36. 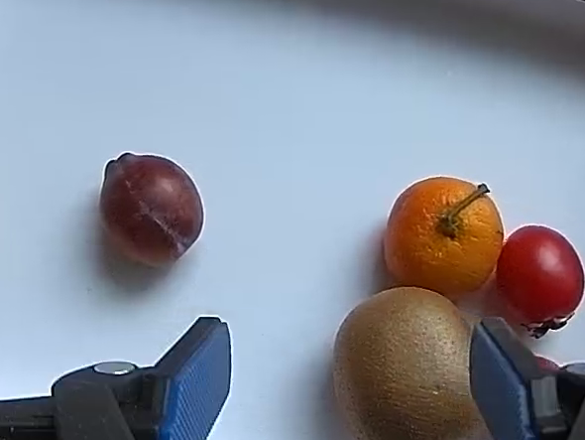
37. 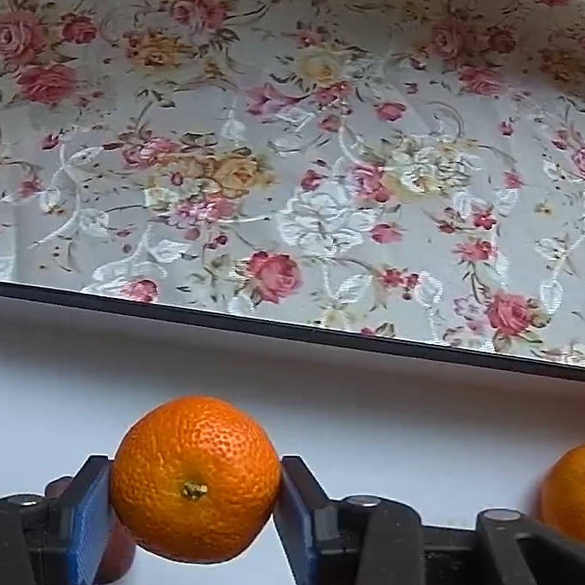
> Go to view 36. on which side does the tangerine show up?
right
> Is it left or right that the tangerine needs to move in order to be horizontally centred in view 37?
right
